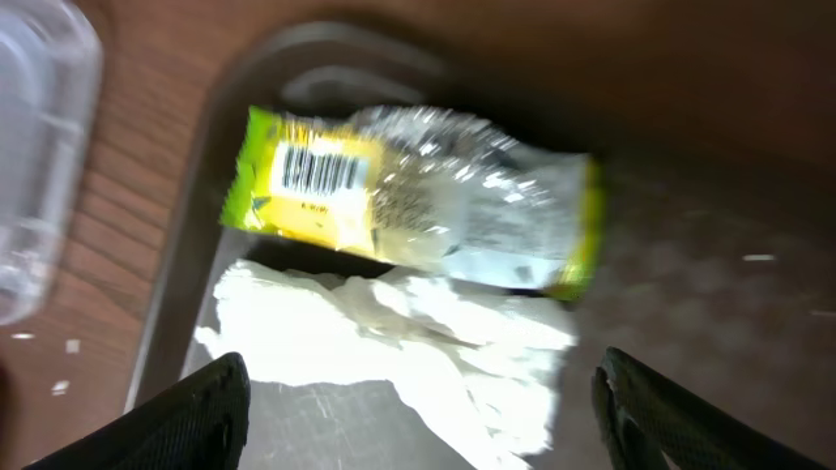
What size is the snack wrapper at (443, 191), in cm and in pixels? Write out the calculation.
Real size ≈ 12.8 cm
Edges: (242, 147), (599, 226)
Size in the image = √((599 - 242)² + (226 - 147)²) = 366 px
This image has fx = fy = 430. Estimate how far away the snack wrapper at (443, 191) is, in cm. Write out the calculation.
Depth = focal length · real size / size in the image = 430 · 12.8 / 366 = 15.0 cm
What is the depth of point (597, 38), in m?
0.148
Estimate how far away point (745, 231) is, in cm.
15.0
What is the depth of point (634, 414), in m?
0.082
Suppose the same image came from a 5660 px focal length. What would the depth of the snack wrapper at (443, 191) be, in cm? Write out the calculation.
Depth = focal length · real size / size in the image = 5660 · 12.8 / 366 = 197.9 cm
